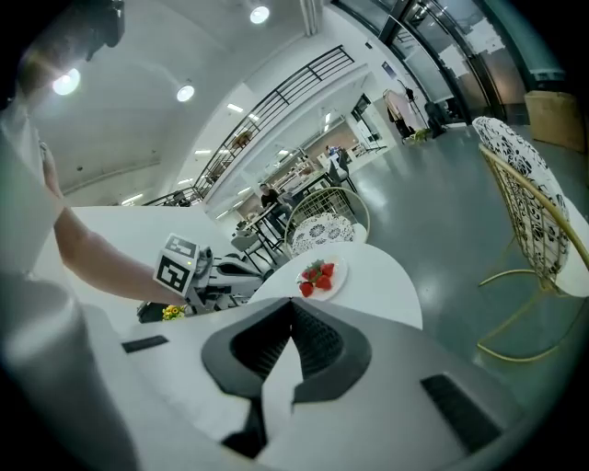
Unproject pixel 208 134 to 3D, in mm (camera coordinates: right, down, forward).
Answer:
(-3108, -3547, 3961)

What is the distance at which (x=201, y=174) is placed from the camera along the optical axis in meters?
4.876

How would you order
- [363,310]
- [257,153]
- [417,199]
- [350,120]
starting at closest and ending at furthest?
[363,310] → [417,199] → [257,153] → [350,120]

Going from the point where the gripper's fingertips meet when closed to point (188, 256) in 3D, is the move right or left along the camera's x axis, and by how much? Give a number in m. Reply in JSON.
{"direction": "left", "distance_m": 0.166}

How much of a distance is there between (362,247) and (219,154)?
610.5 centimetres

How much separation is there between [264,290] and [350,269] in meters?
0.315

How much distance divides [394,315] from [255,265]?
257.0cm

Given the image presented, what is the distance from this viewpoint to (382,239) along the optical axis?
51.32 inches

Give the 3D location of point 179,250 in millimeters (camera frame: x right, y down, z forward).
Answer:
(-188, 30, 189)

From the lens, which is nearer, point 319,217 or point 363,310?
point 363,310

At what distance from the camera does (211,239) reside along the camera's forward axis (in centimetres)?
341.8

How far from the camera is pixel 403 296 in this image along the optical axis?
0.558ft

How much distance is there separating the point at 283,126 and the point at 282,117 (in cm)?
28.5

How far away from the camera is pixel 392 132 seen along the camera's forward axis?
3.028 m

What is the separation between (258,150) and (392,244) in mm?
4592

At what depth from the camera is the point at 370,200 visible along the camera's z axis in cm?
210.2

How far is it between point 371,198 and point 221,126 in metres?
5.336

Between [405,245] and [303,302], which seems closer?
[303,302]

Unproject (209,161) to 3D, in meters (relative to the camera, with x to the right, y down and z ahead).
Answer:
(-3.351, -2.809, 4.660)

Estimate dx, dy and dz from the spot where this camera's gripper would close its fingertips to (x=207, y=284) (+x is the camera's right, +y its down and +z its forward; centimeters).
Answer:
(-14.0, 3.6, 10.0)

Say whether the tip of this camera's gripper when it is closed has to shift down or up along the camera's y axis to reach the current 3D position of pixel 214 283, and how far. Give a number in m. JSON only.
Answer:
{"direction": "down", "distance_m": 0.036}

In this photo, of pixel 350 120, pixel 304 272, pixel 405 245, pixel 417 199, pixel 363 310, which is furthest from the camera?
pixel 350 120

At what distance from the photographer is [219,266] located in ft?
0.853

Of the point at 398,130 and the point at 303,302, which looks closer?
the point at 303,302

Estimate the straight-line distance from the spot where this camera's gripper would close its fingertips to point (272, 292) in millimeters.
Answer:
350

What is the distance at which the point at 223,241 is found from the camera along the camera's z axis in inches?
146.97

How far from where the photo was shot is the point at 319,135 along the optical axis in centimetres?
517.8
